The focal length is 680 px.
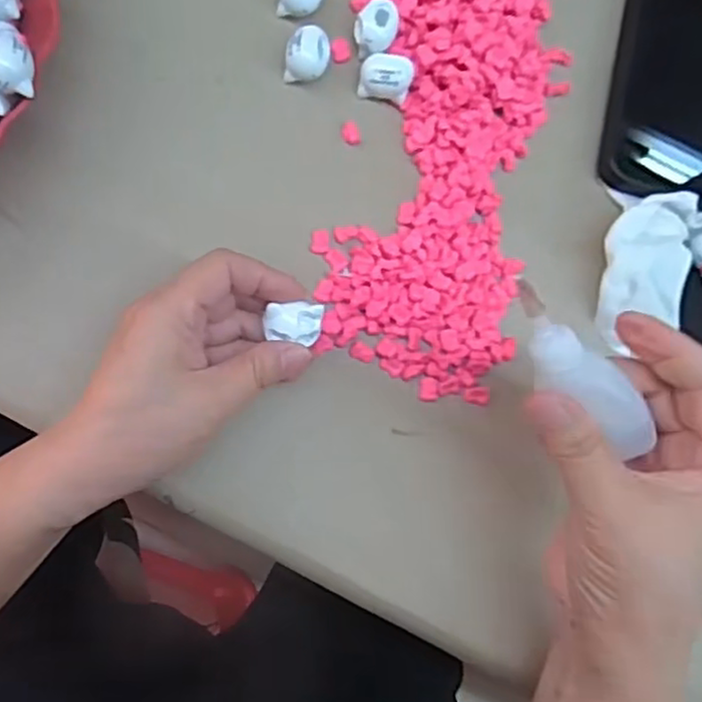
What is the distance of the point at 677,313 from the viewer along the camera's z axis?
39.2cm

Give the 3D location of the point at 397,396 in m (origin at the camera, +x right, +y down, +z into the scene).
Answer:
(0.019, 0.024, 0.360)

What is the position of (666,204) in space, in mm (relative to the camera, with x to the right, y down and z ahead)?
(149, -71, 401)

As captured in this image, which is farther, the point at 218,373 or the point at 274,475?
the point at 274,475

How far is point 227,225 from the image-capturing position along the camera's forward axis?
13.62 inches

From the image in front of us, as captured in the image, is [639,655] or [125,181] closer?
[639,655]

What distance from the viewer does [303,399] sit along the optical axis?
34.2 centimetres

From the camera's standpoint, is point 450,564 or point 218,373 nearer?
point 218,373

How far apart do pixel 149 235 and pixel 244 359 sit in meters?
0.089

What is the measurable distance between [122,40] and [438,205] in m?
0.186

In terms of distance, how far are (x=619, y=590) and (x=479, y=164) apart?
0.218 metres

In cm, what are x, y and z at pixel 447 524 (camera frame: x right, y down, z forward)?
(4.4, 8.8, 35.4)

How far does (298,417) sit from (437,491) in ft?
0.258

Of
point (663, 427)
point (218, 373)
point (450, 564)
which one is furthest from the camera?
point (450, 564)

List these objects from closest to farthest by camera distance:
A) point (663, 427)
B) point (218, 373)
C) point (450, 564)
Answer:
point (218, 373)
point (663, 427)
point (450, 564)

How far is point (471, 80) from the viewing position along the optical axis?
38.9cm

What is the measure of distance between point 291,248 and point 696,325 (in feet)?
0.699

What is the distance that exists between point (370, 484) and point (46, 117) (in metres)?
0.249

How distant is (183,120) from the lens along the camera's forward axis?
0.352 m

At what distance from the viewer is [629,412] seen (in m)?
0.300

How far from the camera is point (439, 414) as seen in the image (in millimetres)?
364

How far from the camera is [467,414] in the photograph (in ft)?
1.201

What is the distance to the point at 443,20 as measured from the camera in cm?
38.8
